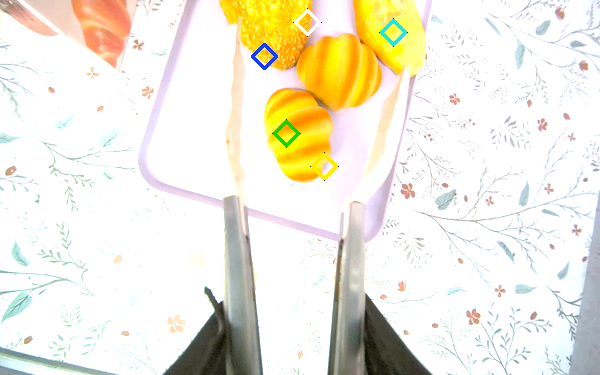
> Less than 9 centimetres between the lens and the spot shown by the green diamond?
no
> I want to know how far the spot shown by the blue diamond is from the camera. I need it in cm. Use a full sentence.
The camera sees the spot shown by the blue diamond at a depth of 22.1 centimetres.
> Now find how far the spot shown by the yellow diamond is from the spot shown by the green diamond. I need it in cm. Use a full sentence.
Measured in 3D, the distance from the spot shown by the green diamond to the spot shown by the yellow diamond is 6.7 centimetres.
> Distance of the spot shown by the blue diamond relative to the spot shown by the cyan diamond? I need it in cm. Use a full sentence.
Taking depth into account, the spot shown by the cyan diamond and the spot shown by the blue diamond are 13.8 centimetres apart.
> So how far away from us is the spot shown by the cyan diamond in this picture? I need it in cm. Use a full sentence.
The scene depth at the spot shown by the cyan diamond is 22.1 centimetres.
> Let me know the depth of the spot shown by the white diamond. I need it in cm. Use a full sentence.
The scene depth at the spot shown by the white diamond is 21.8 centimetres.
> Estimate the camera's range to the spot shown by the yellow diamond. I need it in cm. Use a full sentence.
The camera sees the spot shown by the yellow diamond at a depth of 24.0 centimetres.
